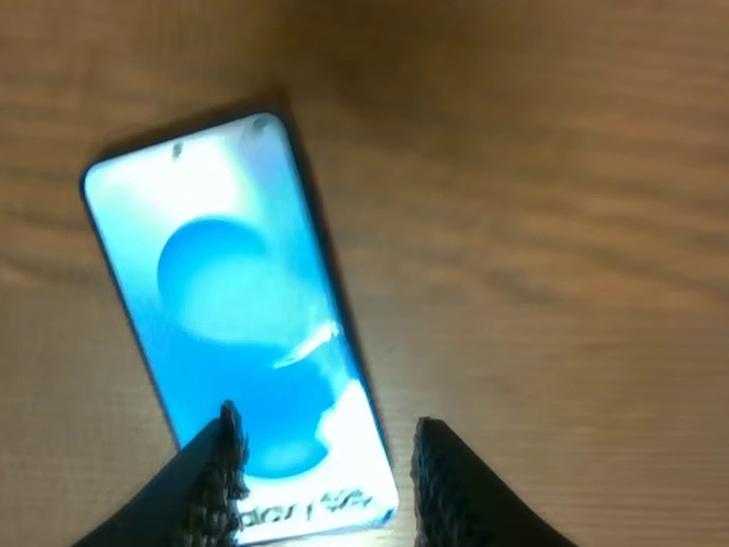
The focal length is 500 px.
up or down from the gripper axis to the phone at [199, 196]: up
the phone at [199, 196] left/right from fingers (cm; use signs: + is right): -4.3
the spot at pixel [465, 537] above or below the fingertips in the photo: below
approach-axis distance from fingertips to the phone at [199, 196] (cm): 8.9
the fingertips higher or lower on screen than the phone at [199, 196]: lower
